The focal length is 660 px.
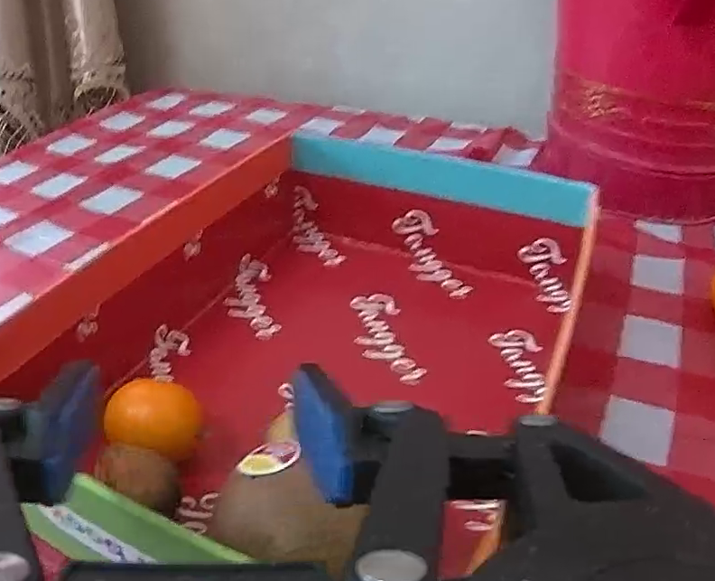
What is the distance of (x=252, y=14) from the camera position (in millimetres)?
608

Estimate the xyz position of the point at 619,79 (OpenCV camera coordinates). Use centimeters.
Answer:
(16.5, -12.0, 37.3)

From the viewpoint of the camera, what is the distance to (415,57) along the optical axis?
565 mm

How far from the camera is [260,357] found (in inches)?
11.12

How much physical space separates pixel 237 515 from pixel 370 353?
0.129 metres

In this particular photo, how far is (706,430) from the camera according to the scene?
0.807 feet

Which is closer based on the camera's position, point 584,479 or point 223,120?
point 584,479

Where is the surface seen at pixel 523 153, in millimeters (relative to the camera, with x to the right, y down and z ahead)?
(126, -98, 483)

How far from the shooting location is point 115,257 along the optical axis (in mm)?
245

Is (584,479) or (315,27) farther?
(315,27)

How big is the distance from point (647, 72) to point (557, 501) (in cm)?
35.5

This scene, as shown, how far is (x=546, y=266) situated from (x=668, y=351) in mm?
75

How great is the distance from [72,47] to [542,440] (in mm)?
677

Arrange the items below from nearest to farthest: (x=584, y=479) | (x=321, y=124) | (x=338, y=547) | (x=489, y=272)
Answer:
(x=584, y=479) < (x=338, y=547) < (x=489, y=272) < (x=321, y=124)

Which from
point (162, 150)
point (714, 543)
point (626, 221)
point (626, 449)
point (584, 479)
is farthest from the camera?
point (162, 150)

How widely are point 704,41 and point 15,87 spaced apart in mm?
612

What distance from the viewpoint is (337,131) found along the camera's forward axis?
523mm

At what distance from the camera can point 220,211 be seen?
1.002ft

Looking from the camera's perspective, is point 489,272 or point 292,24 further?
point 292,24

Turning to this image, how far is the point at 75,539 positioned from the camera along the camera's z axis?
0.170 m

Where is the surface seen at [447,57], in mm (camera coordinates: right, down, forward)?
(84, -197, 554)

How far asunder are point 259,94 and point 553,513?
0.628m

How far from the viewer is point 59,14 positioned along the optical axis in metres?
0.607
